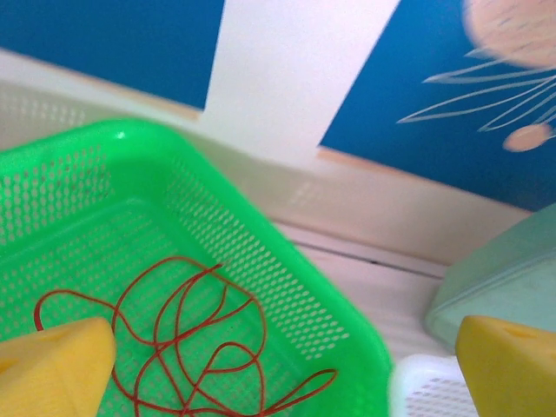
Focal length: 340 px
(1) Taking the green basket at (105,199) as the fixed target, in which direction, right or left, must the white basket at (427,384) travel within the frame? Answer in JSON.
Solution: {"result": "left"}
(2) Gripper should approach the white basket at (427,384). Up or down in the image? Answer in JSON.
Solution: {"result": "down"}
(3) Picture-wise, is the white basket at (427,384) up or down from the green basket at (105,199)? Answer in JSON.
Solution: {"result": "down"}
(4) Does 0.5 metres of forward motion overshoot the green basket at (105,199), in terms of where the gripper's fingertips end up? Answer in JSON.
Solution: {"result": true}
